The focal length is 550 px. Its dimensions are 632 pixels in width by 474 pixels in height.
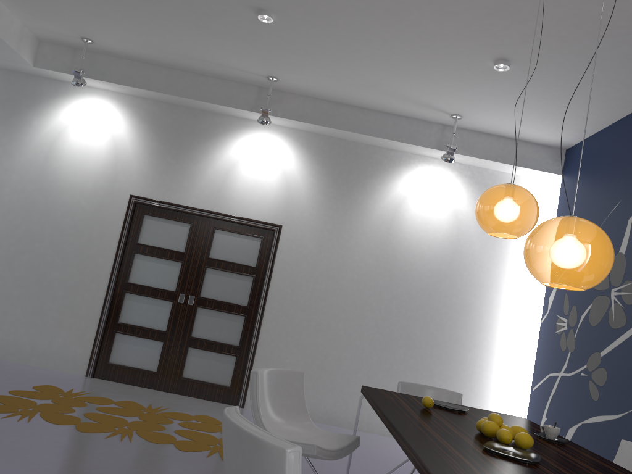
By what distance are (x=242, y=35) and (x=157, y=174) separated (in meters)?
2.06

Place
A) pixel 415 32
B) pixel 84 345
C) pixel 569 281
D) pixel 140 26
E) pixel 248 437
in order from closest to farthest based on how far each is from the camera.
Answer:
pixel 248 437, pixel 569 281, pixel 415 32, pixel 140 26, pixel 84 345

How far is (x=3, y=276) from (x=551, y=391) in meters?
5.92

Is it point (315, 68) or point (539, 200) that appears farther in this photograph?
point (539, 200)

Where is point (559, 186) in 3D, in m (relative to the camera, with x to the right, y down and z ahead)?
(2.85, -0.60, 6.41)

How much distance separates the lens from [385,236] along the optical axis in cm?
627

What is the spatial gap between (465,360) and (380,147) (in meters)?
2.62

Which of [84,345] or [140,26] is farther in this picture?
[84,345]

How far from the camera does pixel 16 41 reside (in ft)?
18.6

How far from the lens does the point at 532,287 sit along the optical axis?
246 inches

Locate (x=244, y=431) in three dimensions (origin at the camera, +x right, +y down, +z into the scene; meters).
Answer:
(-0.24, 0.64, 1.81)

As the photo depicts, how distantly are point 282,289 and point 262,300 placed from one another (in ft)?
0.84

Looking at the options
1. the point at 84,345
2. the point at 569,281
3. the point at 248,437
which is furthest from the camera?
the point at 84,345

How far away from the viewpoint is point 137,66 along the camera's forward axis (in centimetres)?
609

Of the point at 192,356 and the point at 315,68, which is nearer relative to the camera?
the point at 315,68

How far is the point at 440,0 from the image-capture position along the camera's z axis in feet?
12.6

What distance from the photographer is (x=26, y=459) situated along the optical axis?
10.8ft

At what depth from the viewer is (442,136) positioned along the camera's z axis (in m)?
6.12

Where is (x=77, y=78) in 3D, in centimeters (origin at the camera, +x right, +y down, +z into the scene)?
(-250, -166, 574)

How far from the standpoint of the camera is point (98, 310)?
6.06 meters

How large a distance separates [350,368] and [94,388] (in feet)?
8.77

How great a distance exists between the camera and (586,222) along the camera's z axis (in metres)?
2.28

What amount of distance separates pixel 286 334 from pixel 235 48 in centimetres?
305
